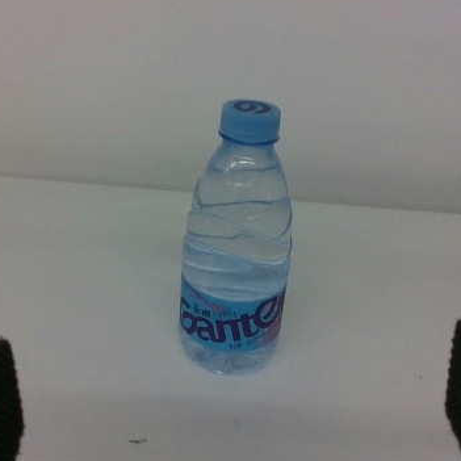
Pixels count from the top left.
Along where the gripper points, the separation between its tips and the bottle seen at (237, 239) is 208mm.
